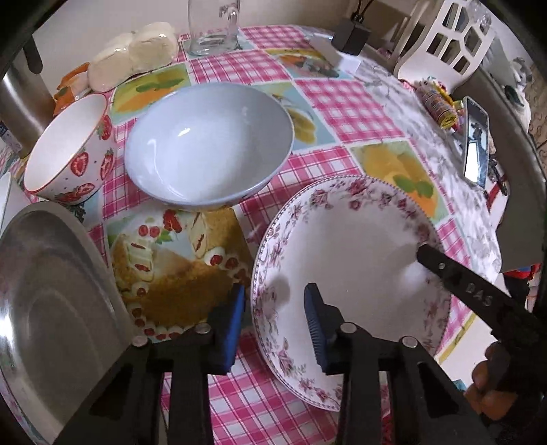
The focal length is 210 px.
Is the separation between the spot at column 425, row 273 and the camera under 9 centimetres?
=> No.
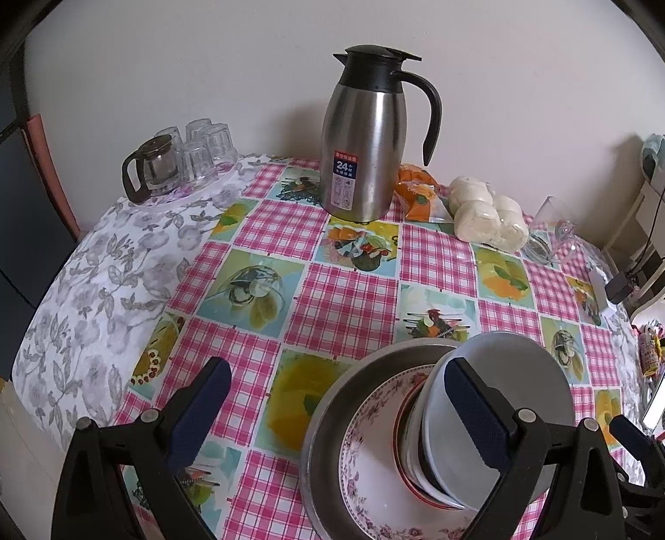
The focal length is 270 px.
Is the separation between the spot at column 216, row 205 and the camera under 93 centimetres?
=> Yes.
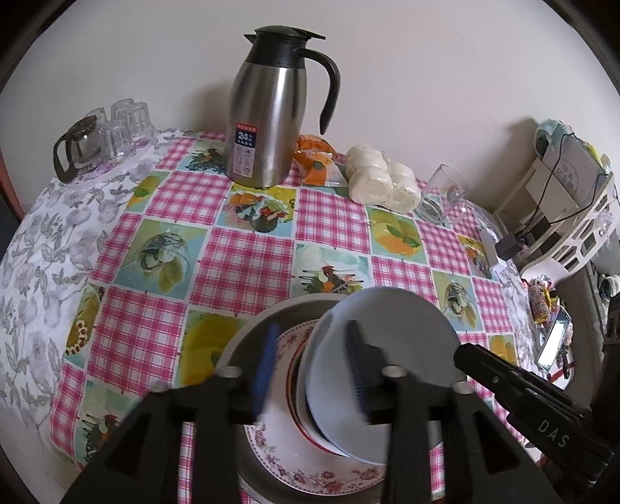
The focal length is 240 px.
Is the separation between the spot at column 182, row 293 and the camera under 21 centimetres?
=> No.
